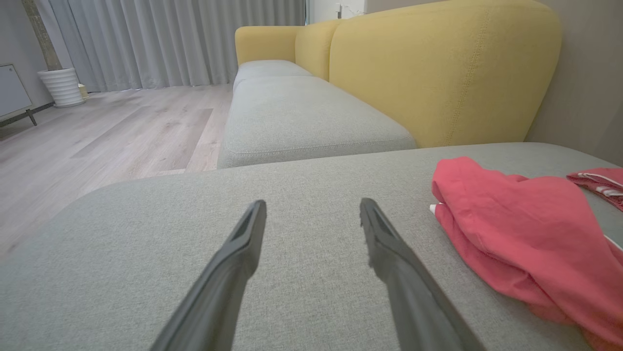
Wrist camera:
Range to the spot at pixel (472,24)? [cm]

around 54 centimeters

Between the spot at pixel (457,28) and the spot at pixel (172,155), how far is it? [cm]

around 143 centimeters

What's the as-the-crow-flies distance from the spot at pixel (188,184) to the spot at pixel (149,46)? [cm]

around 368 centimeters

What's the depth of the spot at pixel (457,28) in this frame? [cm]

around 57 centimeters

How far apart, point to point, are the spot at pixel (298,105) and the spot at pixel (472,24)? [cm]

around 51 centimeters

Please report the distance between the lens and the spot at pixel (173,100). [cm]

around 255 centimeters

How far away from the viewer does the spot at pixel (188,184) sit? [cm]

around 38 centimeters

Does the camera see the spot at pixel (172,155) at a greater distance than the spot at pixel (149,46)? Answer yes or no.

no

